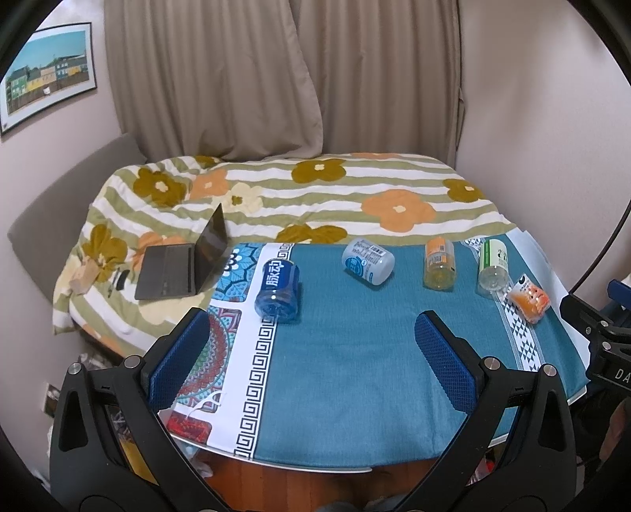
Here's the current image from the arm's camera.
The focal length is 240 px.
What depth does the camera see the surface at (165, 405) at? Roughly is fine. 0.06 meters
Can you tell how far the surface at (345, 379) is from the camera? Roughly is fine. 0.29 meters
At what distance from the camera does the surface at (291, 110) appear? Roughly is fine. 1.20 meters
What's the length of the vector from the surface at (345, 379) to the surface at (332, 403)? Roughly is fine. 0.04 meters
